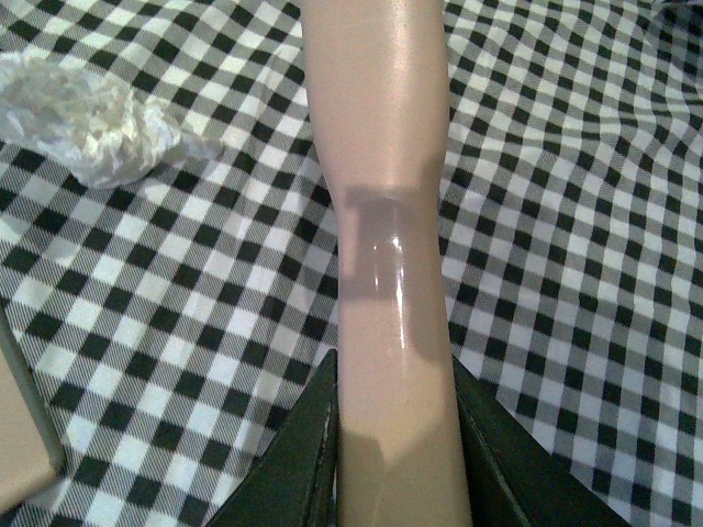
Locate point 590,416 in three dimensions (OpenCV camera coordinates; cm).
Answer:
(10.8, 6.7, 19.6)

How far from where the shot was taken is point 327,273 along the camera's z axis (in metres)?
0.193

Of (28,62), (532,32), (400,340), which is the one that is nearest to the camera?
(400,340)

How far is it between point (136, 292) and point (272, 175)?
0.078 metres

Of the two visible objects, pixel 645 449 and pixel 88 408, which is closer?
pixel 88 408

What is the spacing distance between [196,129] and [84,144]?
0.166 ft

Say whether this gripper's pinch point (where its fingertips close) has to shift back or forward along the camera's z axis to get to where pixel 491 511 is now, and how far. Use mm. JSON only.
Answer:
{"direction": "back", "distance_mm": 31}

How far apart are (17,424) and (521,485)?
166mm

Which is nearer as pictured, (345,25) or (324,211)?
(345,25)

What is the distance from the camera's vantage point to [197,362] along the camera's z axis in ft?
0.559

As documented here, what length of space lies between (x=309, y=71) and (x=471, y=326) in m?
0.133

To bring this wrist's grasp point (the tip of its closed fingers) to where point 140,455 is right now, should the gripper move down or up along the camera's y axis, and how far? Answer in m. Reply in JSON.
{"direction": "down", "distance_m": 0.045}

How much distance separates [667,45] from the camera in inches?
11.38

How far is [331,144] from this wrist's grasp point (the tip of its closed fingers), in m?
0.053

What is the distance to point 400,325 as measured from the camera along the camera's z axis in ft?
0.272

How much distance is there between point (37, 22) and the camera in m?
0.203

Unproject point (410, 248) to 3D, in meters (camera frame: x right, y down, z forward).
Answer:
(0.012, -0.004, 0.090)

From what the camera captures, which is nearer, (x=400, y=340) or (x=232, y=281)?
(x=400, y=340)

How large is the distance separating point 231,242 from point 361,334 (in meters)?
0.119

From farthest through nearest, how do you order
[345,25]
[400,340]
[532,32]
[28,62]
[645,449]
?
1. [532,32]
2. [645,449]
3. [28,62]
4. [345,25]
5. [400,340]

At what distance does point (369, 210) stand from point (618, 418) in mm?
179

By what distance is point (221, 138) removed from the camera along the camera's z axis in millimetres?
200

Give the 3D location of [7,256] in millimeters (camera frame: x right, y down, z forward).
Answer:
(-134, -5, 168)

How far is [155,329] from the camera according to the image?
17.1 cm

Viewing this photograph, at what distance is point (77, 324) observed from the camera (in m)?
0.166

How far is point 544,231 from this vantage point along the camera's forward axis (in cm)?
22.2

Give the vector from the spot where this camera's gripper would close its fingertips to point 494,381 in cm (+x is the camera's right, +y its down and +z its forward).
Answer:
(5.5, 2.7, 9.3)
